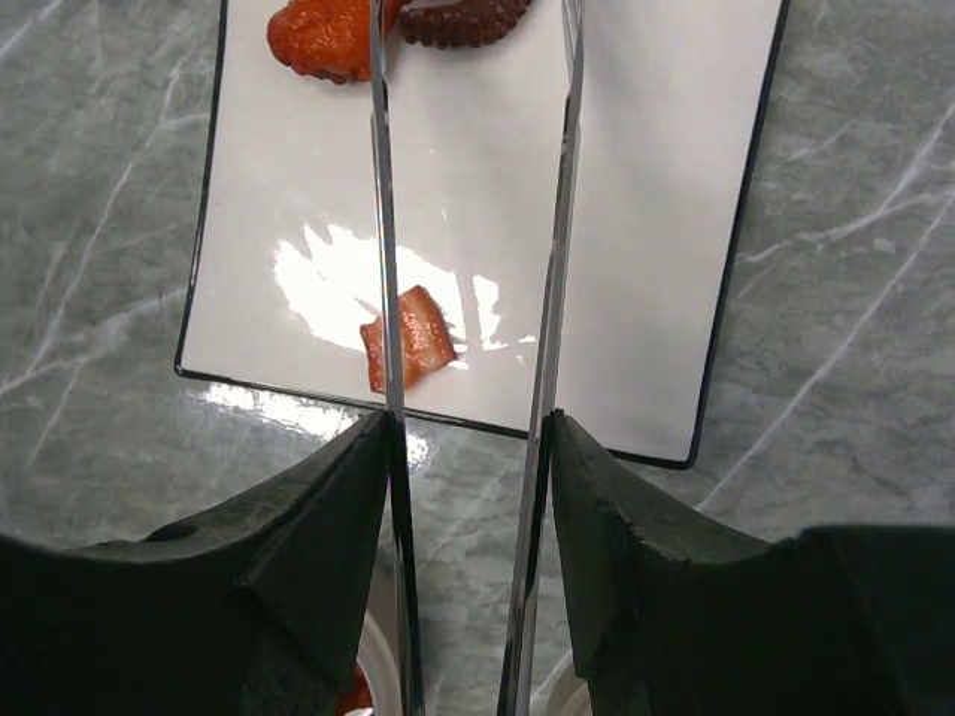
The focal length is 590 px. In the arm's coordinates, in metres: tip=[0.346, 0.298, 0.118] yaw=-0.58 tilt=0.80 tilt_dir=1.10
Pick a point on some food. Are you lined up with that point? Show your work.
Food: at (317, 36)
Where the gripper would land if lowered vertically: (502, 383)
Offset right in the picture ≈ -0.066 m
Offset up in the picture ≈ 0.130 m
Picture right, in the arm's axes = (cos(yaw), sin(yaw)) = (cos(-0.58), sin(-0.58)) = (0.836, -0.548)
Picture up, in the arm's axes = (-sin(yaw), cos(yaw)) = (0.548, 0.836)
Move = offset right · picture right + offset up · picture up = -0.066 · (0.836, -0.548) + 0.130 · (0.548, 0.836) = (0.016, 0.145) m
Goal = tip + move = (0.346, 0.298) + (0.016, 0.145) = (0.362, 0.443) m
Length of the move = √(0.016² + 0.145²) = 0.146 m
Lined up (within 0.02 m)? 0.146 ≥ 0.02, so no
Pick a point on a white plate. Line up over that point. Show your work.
White plate: at (284, 291)
Where the gripper would land if lowered vertically: (502, 383)
Offset right in the picture ≈ -0.090 m
Offset up in the picture ≈ 0.037 m
Picture right, in the arm's axes = (cos(yaw), sin(yaw)) = (cos(-0.58), sin(-0.58)) = (0.836, -0.548)
Picture up, in the arm's axes = (-sin(yaw), cos(yaw)) = (0.548, 0.836)
Move = offset right · picture right + offset up · picture up = -0.090 · (0.836, -0.548) + 0.037 · (0.548, 0.836) = (-0.055, 0.080) m
Goal = tip + move = (0.346, 0.298) + (-0.055, 0.080) = (0.291, 0.378) m
Length of the move = √((-0.055)² + 0.080²) = 0.097 m
Lined up already (within 0.02 m)? 0.097 ≥ 0.02, so no
